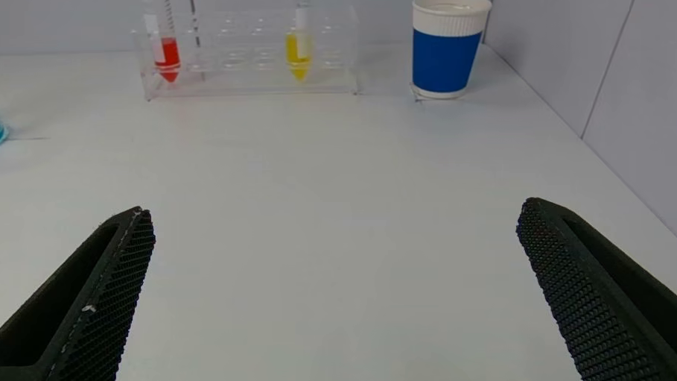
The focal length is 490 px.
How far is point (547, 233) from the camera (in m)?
0.111
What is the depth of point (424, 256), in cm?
32.1
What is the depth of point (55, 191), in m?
0.396
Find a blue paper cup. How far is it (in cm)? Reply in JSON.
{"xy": [448, 13], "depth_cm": 45.7}
